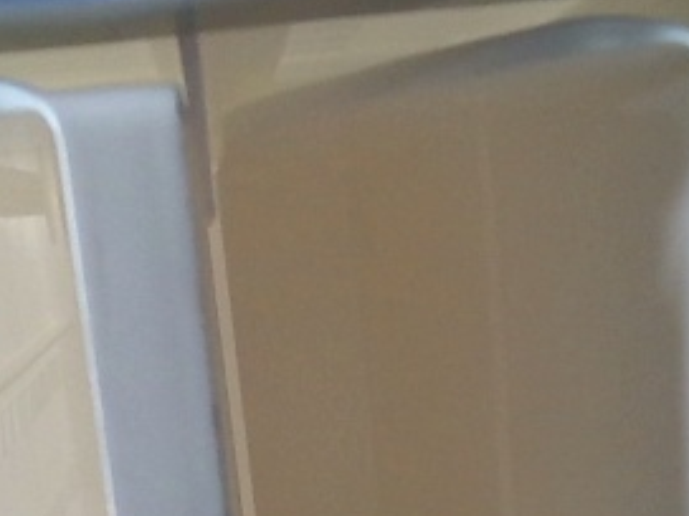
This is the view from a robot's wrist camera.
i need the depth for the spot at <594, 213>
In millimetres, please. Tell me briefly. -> About 151 mm from the camera.
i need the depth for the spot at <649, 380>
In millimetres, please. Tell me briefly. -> About 132 mm from the camera.
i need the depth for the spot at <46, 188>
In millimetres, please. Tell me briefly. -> About 291 mm from the camera.
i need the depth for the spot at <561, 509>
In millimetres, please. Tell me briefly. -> About 176 mm from the camera.
